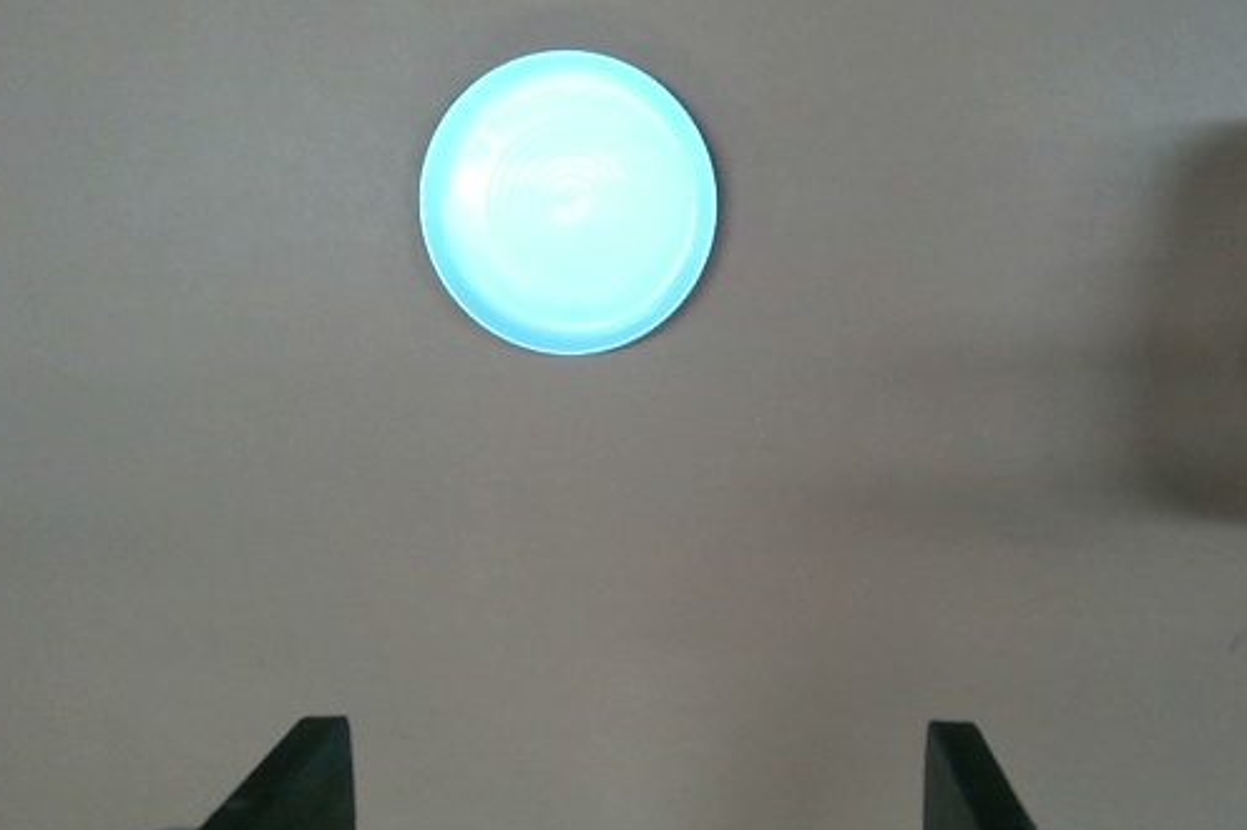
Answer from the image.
the blue plate at (569, 199) measured width: 188 millimetres
the blue plate at (569, 199) distance from lens: 615 millimetres
